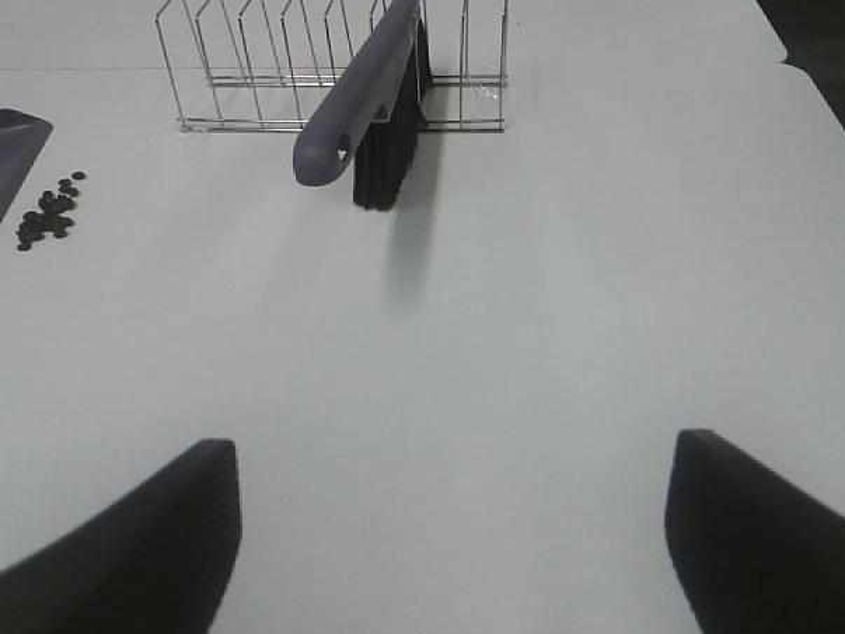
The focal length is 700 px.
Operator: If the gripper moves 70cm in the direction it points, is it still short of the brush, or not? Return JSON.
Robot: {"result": false}
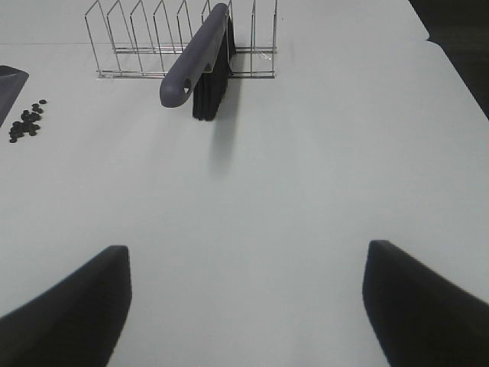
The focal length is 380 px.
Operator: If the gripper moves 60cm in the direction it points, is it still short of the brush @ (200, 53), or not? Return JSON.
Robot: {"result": false}
